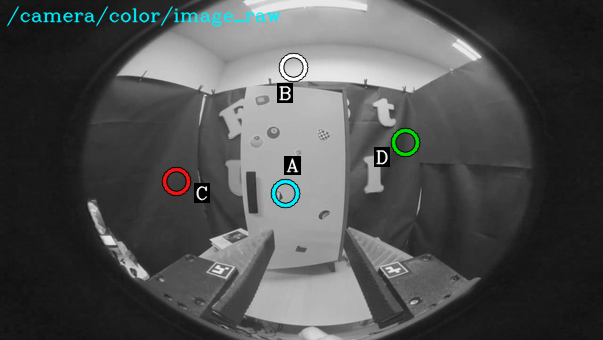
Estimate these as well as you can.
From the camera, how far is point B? around 1085 mm
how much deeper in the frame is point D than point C around 206 mm
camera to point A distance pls around 490 mm
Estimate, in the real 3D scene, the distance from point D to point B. around 1255 mm
